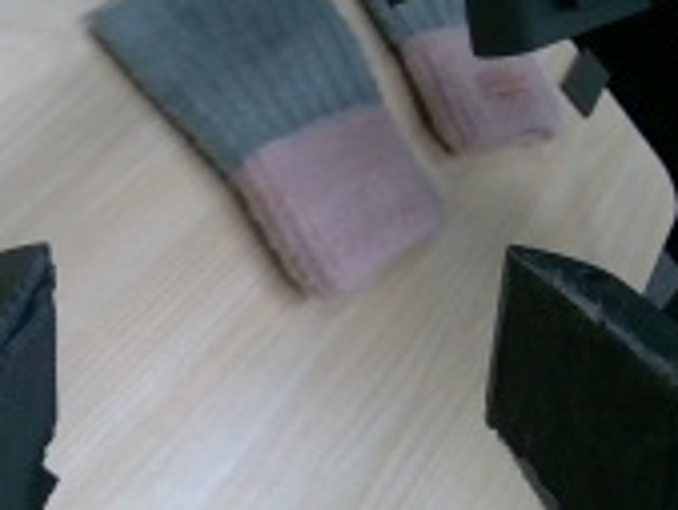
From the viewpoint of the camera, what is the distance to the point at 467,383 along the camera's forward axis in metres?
0.323

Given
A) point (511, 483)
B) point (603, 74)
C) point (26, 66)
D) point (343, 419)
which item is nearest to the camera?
point (26, 66)

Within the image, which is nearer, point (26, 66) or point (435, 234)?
point (26, 66)

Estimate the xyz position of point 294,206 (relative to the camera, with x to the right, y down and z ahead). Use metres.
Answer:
(-0.014, -0.015, 0.270)

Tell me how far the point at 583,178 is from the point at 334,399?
0.207m

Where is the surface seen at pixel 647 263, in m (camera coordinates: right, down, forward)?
(0.144, 0.004, 0.440)

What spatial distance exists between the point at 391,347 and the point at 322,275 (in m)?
0.047

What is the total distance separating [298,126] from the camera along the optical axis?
0.290m

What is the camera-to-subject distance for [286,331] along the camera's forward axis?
0.275m

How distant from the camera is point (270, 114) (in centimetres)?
28.4

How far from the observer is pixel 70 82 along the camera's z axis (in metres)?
0.252

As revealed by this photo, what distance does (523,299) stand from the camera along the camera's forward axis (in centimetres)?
9.7

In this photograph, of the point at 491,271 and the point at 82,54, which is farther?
the point at 491,271

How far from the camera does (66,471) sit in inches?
8.25

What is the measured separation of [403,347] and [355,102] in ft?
0.290

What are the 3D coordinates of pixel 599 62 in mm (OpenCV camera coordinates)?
(139, -105, 500)

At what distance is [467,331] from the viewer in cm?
33.3

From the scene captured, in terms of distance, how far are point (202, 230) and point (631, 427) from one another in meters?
0.199

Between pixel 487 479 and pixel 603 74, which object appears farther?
pixel 603 74

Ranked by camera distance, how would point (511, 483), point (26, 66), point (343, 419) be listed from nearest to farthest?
point (26, 66) → point (343, 419) → point (511, 483)

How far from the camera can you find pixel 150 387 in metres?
0.235

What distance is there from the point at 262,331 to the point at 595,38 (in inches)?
12.33

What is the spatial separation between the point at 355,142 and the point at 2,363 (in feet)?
0.769
